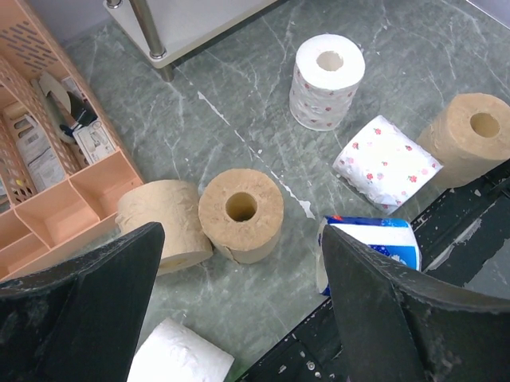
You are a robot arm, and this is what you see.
- Which image direction, left or right, takes a centred tool toward the plain white roll at (174,353)?
- Left.
- Someone told to hand over the left one of the tan roll at (241,202) and the printed roll at (330,63), as seen in this photo, gives the tan roll at (241,202). Was that wrong?
- No.
- Reading the picture downward from its upper edge, which comes last, the plain white roll at (174,353) or the tan roll at (241,202)?
- The plain white roll.
- For a person standing where the camera is and facing the same way, which hand, left or right, is nearer to the plain white roll at (174,353)?
- Left.
- If a vertical line is drawn on the image halfway between the tan roll at (241,202) and the printed roll at (330,63), is the printed roll at (330,63) to its right or left?
- Right.
- If you convert top-origin pixel y to y-up coordinates using y' = height - y, which has the smaller y', the plain white roll at (174,353) or the blue-white roll at (390,236)?
- The plain white roll.
